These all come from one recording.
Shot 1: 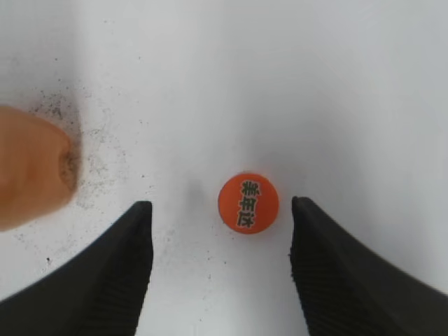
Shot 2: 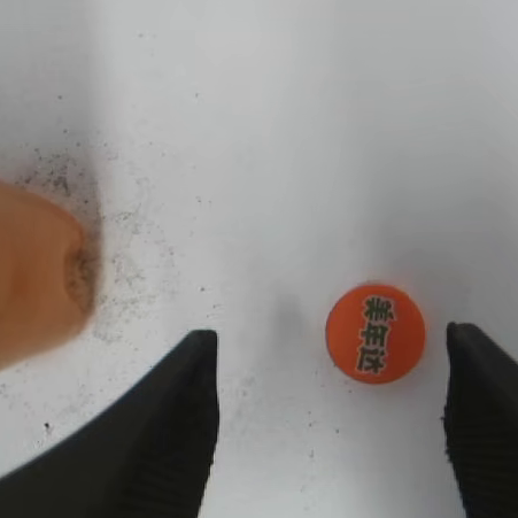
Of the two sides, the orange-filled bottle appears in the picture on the left.
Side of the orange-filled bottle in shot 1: left.
